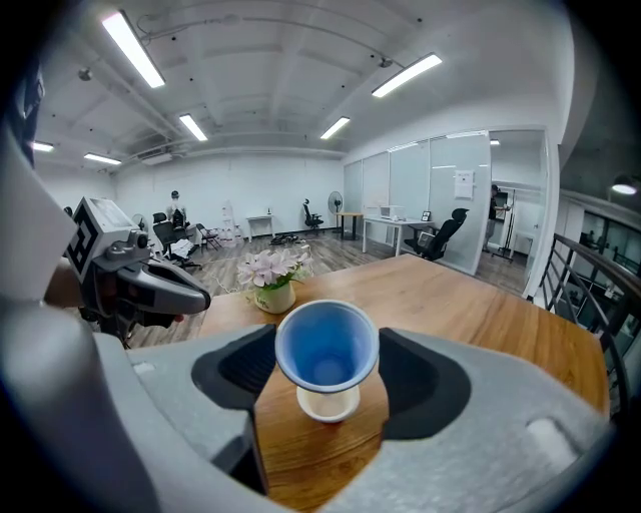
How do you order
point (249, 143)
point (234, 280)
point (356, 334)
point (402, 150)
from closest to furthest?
point (356, 334)
point (234, 280)
point (402, 150)
point (249, 143)

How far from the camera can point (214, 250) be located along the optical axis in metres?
3.60

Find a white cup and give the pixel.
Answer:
(330, 404)

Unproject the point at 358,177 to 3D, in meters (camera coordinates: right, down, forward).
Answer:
(1.078, -2.412, 4.495)

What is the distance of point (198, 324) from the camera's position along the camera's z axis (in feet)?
4.02

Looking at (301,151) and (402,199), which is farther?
(301,151)

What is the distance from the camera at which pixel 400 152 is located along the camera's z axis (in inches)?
114.88

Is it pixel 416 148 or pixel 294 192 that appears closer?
pixel 416 148

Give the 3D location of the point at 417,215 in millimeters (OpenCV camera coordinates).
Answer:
(1993, -801, 2912)

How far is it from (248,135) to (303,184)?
2443 mm

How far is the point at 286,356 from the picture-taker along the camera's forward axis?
8.9cm

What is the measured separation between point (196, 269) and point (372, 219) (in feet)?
12.02

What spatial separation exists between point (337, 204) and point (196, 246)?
14.231 feet

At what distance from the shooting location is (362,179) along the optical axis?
14.219 feet

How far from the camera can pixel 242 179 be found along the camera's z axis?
4178 mm

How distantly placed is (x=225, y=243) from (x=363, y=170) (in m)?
4.65

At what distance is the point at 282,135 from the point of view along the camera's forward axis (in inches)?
163.09

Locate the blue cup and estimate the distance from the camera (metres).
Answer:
(326, 345), 0.114 metres

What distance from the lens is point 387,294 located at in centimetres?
48.8
